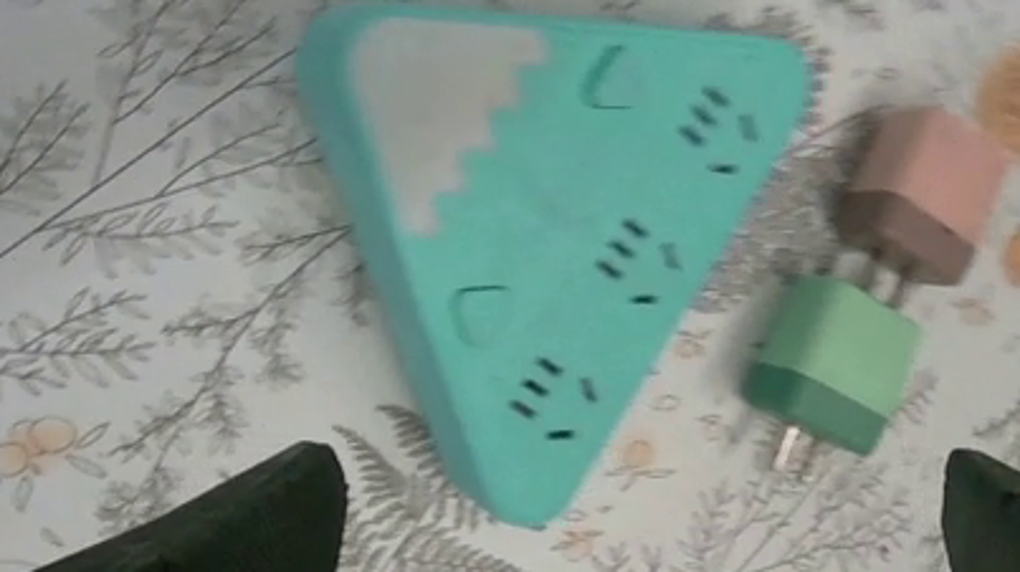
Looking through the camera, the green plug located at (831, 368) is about 30 centimeters away.
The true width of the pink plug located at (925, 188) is 4 centimeters.
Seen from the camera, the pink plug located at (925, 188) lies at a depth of 30 centimeters.
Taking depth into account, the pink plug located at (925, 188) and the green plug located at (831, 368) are 6 centimeters apart.
